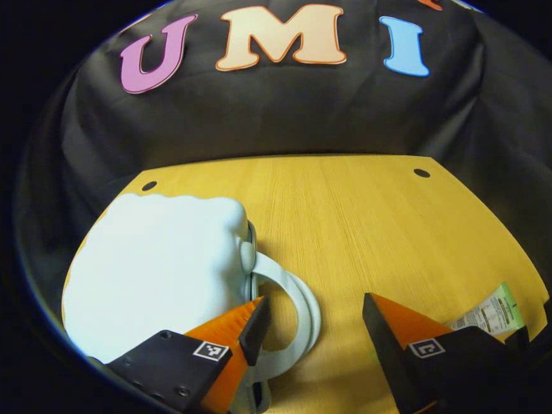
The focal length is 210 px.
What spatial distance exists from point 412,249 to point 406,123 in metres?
0.49

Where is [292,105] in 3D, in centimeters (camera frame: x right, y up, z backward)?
(3.3, 33.0, -51.2)

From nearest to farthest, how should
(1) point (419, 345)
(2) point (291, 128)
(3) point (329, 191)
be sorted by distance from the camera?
1. (1) point (419, 345)
2. (3) point (329, 191)
3. (2) point (291, 128)

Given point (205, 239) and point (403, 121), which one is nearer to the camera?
point (205, 239)

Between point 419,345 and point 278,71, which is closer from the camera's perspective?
point 419,345

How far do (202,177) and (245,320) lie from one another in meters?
0.53

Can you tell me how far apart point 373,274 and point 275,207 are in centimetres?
25.1

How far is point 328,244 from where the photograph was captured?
1.110ft

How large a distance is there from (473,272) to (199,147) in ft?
2.68

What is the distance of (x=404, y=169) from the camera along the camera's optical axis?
523 millimetres

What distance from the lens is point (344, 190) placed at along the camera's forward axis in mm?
464

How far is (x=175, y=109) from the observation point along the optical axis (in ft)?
1.65

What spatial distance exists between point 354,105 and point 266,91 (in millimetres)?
261

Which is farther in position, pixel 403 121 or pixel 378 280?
pixel 403 121

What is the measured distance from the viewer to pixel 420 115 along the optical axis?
48.1cm

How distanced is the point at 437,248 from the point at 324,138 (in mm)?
478

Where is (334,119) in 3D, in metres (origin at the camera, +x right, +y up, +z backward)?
(0.163, 0.302, -0.540)

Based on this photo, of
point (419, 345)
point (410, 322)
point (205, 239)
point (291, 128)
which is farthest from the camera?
point (291, 128)

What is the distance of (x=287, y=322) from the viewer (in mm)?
222

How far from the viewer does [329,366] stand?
0.549ft

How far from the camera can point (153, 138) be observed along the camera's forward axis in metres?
0.57

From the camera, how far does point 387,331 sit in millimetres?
80

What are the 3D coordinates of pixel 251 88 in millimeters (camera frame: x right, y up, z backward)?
(-87, 372, -475)
